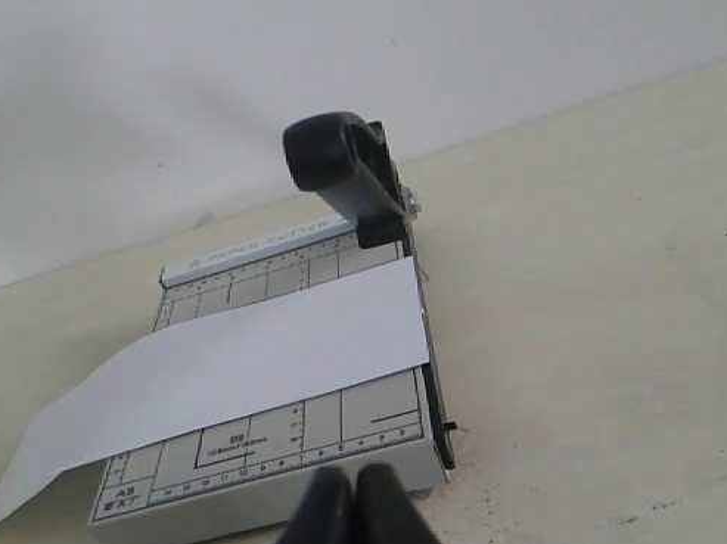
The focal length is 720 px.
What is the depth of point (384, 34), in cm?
55.8
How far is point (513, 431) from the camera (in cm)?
36.5
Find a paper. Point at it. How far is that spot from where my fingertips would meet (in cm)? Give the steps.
Where the fingertips would meet: pixel (352, 514), depth: about 12.0 cm
Paper: pixel (213, 369), depth: about 42.3 cm
Ahead = object depth - fingertip depth = 42.3 - 12.0 = 30.3 cm
Right of the fingertips: about -8.3 cm
Down from the fingertips: about -0.4 cm
Total distance = sqrt(ahead^2 + right^2 + down^2) = sqrt(30.3^2 + (-8.3)^2 + (-0.4)^2) = 31.4 cm
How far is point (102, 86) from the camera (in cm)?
57.5
